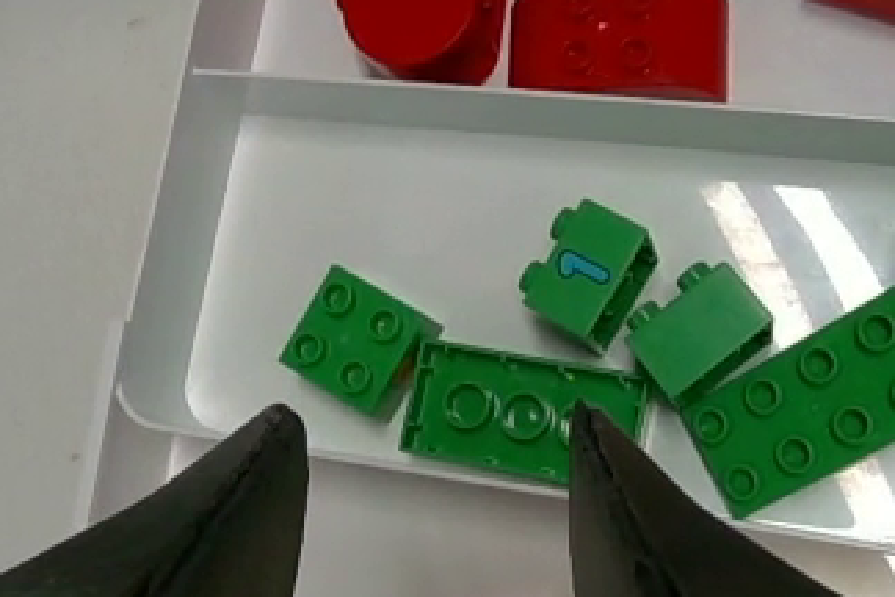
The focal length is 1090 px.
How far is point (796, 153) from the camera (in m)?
0.293
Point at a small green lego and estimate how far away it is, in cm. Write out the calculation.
Position in the image: (600, 266)
Edges: (557, 324), (622, 215)
Apparent size = sqrt((622 - 557)^2 + (324 - 215)^2) = 127 px
Real size ≈ 3.2 cm
Depth = focal length * real size / apparent size = 1090 * 3.2 / 127 = 27.5 cm
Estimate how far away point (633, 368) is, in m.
0.294
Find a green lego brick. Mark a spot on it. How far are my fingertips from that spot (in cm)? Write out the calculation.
Where the fingertips would meet: pixel (435, 432), depth ≈ 14.9 cm
Green lego brick: pixel (871, 377), depth ≈ 25.2 cm
Ahead = object depth - fingertip depth = 25.2 - 14.9 = 10.3 cm
Right of the fingertips ≈ 9.7 cm
Down from the fingertips ≈ -0.1 cm
Straight-line distance = sqrt(ahead^2 + right^2 + down^2) = sqrt(10.3^2 + 9.7^2 + (-0.1)^2) = 14.1 cm
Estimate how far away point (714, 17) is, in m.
0.297
